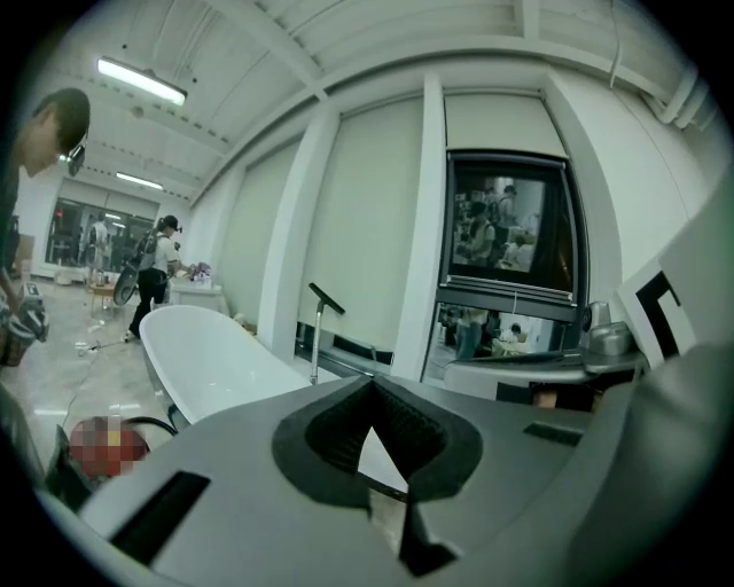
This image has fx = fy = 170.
[request] Along the viewing direction, how far away is pixel x=286, y=292, in cm? Digits only.
[reply] 108.9
[request] Give an estimate of the distance between pixel x=522, y=257 and pixel x=455, y=190. [cm] Digits only.
[reply] 50.5
[request] distance from camera to pixel x=307, y=166, in cm? Digits only.
[reply] 105.7
[request] What's the depth of pixel x=252, y=235 in this frame, in cm? Digits only.
[reply] 160.5
[request] Compute the depth of pixel x=522, y=257 in camera coordinates. [cm] Digits only.
[reply] 68.7
[request] What's the z-distance of pixel x=405, y=244 from the camera, in cm? Digits only.
[reply] 86.6
[request] Estimate the distance from the camera to pixel x=528, y=271. [cm] Digits only.
[reply] 67.0
[request] Tell me the distance between pixel x=405, y=244 and pixel x=252, y=235. [cm] Digits only.
[reply] 164.5
